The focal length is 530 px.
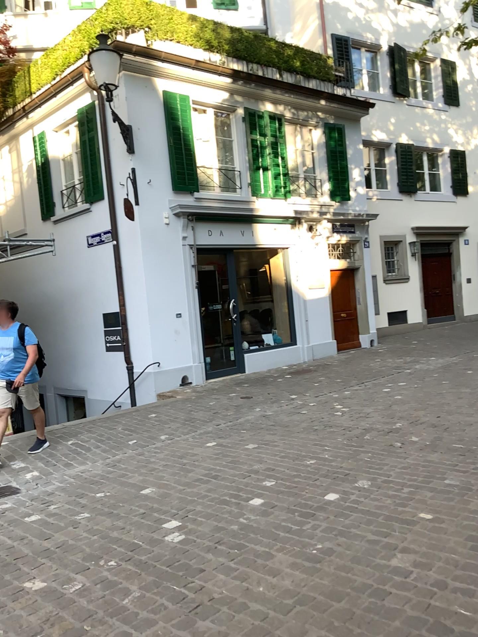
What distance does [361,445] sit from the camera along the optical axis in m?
4.71

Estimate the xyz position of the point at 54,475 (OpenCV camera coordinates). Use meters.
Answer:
(-1.72, 1.54, 5.00)

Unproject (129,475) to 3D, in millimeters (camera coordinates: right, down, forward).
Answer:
(-962, 1454, 4711)

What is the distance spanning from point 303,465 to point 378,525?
1343 millimetres

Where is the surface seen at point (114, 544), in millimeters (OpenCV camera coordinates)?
(-732, 1387, 3152)

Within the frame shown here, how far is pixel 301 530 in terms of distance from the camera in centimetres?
309

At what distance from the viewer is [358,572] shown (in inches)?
99.6

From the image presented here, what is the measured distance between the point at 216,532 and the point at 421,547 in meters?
1.17

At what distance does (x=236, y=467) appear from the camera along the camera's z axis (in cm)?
455

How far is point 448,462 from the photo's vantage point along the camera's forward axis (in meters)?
3.96

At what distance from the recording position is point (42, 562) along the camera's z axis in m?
2.99

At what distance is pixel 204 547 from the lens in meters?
3.00

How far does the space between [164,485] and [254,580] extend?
1.84m

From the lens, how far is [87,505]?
397 cm

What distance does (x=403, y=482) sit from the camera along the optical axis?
3.65 metres
